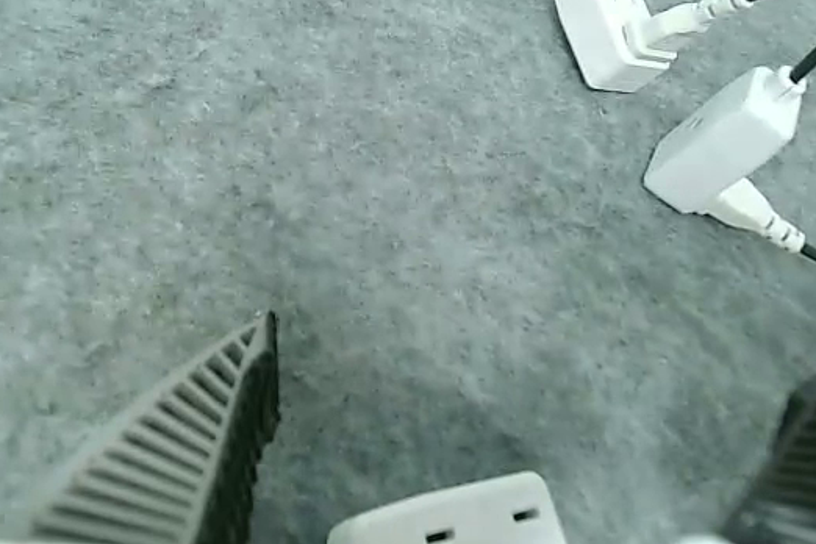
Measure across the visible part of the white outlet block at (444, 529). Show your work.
Actual size ≈ 5.1 cm
Opposite edges: (332, 529), (561, 529)
Size in the image = 561 - 332 = 229 px
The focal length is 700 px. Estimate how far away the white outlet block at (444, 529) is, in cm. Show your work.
Distance = focal length × actual size / size in the image = 700 × 5.1 / 229 = 15.6 cm
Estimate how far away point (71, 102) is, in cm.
19.3
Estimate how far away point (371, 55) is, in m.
0.246
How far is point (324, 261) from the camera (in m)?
0.193
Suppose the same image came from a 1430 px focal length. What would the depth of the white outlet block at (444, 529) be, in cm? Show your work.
Distance = focal length × actual size / size in the image = 1430 × 5.1 / 229 = 31.8 cm
